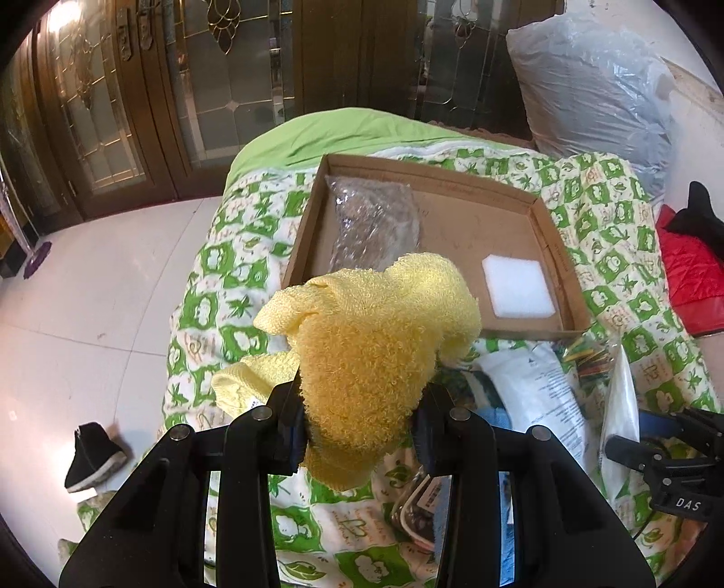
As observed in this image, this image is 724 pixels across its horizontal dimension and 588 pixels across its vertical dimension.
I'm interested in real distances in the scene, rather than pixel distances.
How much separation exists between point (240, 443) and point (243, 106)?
1.151 meters

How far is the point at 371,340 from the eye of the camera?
0.284ft

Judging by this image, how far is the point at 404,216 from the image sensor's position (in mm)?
264

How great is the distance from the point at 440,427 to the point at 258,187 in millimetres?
362

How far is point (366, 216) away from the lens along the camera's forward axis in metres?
0.252

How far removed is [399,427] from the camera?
86 millimetres

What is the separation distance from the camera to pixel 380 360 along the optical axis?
0.086m

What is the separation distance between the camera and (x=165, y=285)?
0.805m

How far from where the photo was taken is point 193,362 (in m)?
0.201

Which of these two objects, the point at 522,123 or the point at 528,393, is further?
the point at 522,123

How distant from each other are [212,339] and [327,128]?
0.335 m

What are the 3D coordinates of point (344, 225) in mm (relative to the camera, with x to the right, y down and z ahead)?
(-12, -65, 252)

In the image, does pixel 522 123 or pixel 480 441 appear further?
pixel 522 123

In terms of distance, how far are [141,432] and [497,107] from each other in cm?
163.4

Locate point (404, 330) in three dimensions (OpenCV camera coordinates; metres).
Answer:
(0.015, 0.011, 0.090)

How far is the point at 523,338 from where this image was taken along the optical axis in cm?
23.1

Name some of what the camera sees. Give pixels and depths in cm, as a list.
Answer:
- yellow towel (371, 344): 8.6 cm
- cardboard tray (561, 253): 26.7 cm
- quilt (254, 253): 25.8 cm

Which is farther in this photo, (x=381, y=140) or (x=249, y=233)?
(x=381, y=140)
